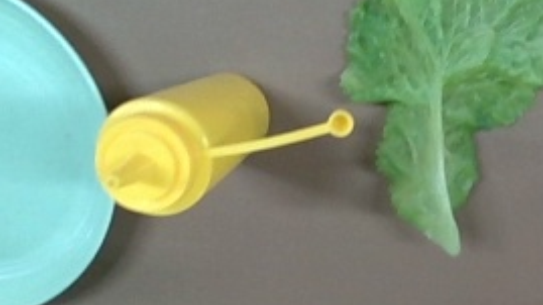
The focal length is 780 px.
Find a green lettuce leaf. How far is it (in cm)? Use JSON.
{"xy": [463, 25], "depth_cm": 40.7}
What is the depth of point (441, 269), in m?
0.467
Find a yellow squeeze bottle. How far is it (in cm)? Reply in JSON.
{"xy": [168, 144], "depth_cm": 30.2}
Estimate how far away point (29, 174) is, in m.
0.456
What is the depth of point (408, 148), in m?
0.423
